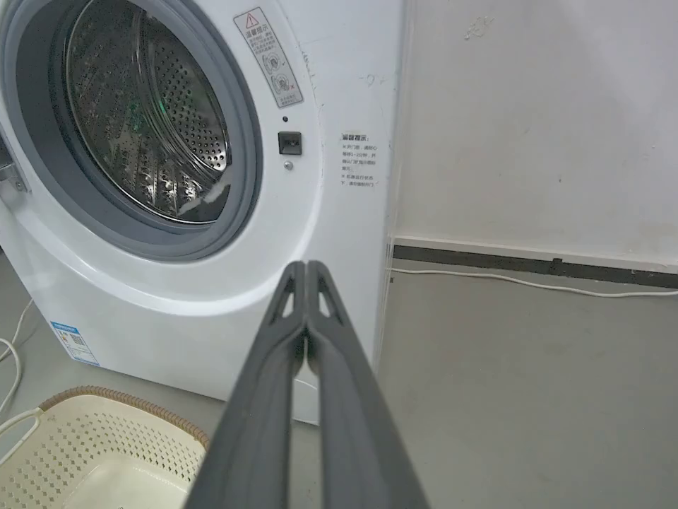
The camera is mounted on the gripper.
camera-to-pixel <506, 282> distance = 0.894 meters
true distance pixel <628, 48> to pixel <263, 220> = 0.735 meters
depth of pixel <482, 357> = 0.717 meters
